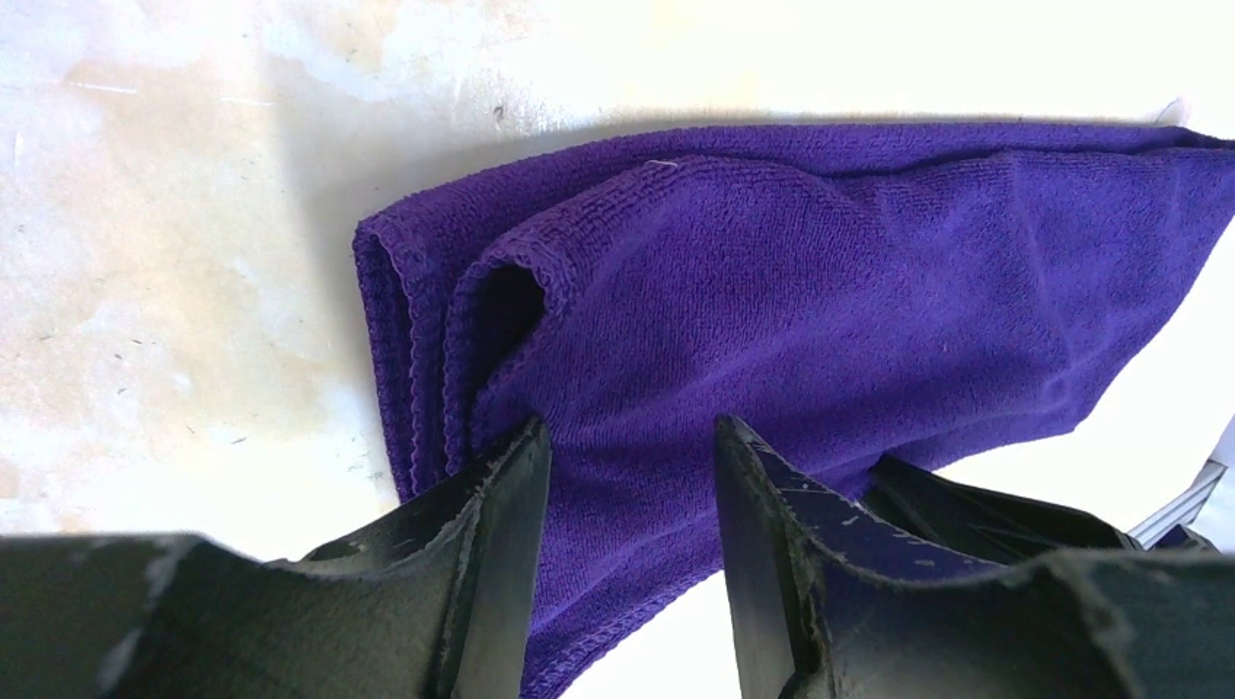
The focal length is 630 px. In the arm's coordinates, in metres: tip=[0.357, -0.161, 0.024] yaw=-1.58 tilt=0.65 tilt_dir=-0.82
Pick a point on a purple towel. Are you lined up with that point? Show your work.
Purple towel: at (889, 287)
Going straight down, the gripper lands at: (625, 428)
Error right in the picture ≈ 0.089 m
Error up in the picture ≈ 0.020 m
Picture right, in the arm's axes = (cos(yaw), sin(yaw)) = (cos(-1.58), sin(-1.58)) = (-0.009, -1.000)
Picture up, in the arm's axes = (-sin(yaw), cos(yaw)) = (1.000, -0.009)
Move = error right · picture right + error up · picture up = 0.089 · (-0.009, -1.000) + 0.020 · (1.000, -0.009) = (0.019, -0.089) m
New position = tip + move = (0.357, -0.161) + (0.019, -0.089) = (0.376, -0.250) m
Distance to move = √(0.019² + (-0.089)²) = 0.091 m
Lined up (within 0.02 m)? 0.091 ≥ 0.02, so no
